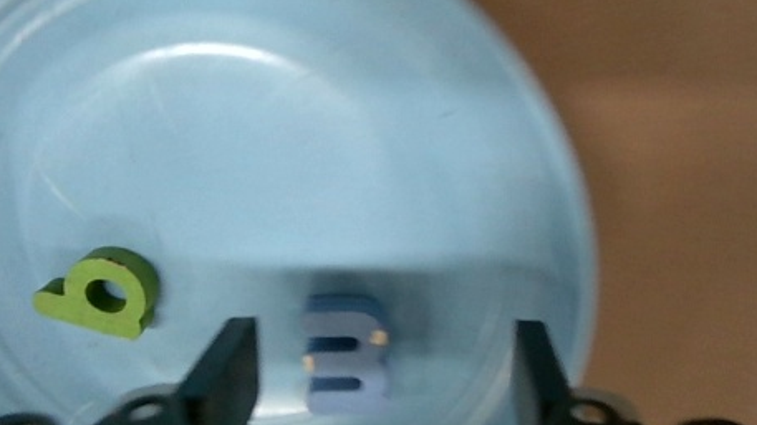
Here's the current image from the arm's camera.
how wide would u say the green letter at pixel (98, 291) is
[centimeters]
About 2.6 cm.

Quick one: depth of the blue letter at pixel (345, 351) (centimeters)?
It's 17.8 cm away.

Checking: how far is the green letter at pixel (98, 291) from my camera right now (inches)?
Looks like 7.1 in.

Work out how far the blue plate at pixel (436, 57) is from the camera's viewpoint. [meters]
The depth is 0.158 m.

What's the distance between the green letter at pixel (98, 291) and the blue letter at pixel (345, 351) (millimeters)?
Approximately 72 mm.

